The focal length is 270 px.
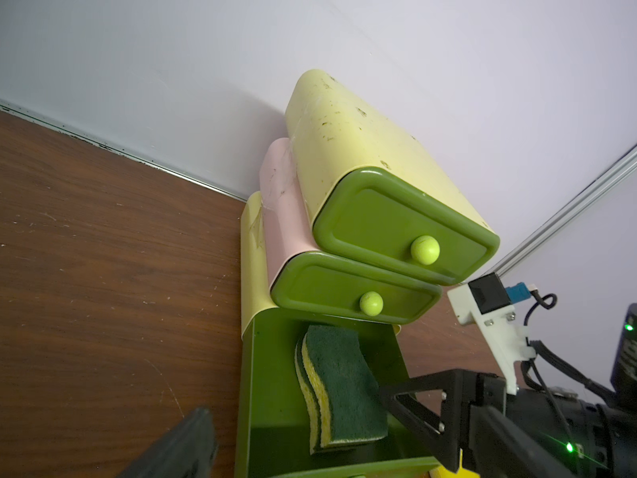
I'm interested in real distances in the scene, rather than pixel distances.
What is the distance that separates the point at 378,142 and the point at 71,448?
303 millimetres

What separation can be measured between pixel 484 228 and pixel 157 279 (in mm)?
337

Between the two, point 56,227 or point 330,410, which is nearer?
point 330,410

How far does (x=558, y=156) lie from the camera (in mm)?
556

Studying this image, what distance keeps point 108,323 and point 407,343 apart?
1.300 feet

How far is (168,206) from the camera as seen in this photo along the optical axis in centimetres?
38.7

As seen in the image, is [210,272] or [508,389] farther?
[210,272]

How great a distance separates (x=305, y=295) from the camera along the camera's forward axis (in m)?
0.249

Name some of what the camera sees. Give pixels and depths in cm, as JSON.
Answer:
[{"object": "sponge", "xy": [343, 384], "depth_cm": 26.5}]

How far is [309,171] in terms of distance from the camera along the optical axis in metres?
0.225

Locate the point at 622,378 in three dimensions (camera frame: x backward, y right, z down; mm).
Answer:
(-143, 185, 79)

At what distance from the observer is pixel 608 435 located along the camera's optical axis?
0.144 meters

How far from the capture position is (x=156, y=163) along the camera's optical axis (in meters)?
0.443

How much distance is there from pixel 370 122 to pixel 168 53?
0.284m

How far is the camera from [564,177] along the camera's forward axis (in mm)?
595

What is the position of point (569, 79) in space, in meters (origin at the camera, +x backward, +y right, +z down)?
(-0.455, 0.449, -0.267)

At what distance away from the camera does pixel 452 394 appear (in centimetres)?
18.5

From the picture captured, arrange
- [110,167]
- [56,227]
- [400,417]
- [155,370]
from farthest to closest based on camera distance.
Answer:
1. [110,167]
2. [56,227]
3. [155,370]
4. [400,417]
